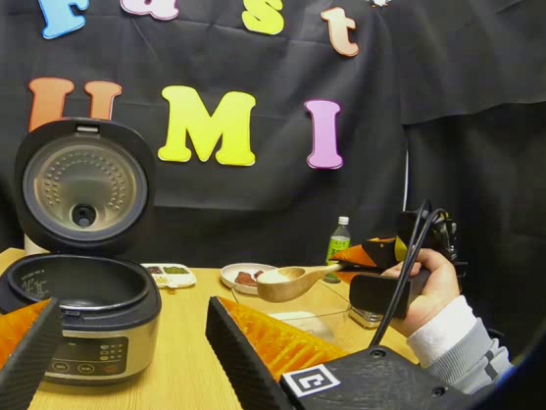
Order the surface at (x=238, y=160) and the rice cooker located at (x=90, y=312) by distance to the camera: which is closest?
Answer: rice cooker located at (x=90, y=312)
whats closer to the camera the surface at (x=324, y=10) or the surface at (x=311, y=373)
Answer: surface at (x=311, y=373)
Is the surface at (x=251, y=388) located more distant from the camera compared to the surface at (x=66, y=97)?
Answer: No.
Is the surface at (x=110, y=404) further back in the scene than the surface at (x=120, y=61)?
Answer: No.
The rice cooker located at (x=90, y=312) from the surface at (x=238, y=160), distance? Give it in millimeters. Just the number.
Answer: 832
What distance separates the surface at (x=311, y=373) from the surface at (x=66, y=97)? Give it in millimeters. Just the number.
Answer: 1058
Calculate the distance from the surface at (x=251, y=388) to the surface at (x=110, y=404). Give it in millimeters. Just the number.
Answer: 333
